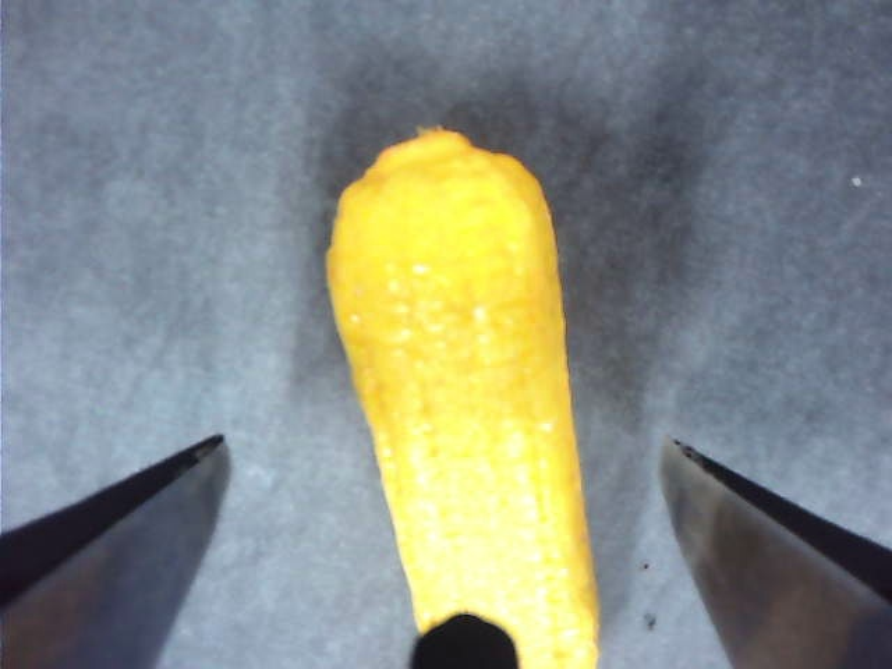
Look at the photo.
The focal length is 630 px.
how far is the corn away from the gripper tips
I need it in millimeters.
27
